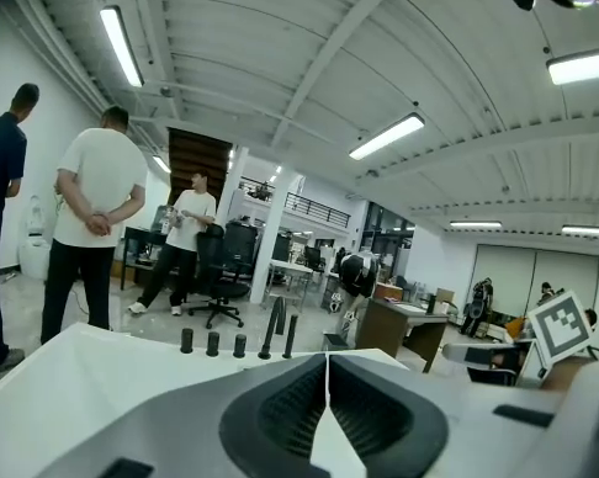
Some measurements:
The surface at (169, 327) lies at roughly 5 ft from the camera.
The surface at (284, 185) lies at roughly 11 ft from the camera.
The surface at (398, 346) lies at roughly 4 ft from the camera.
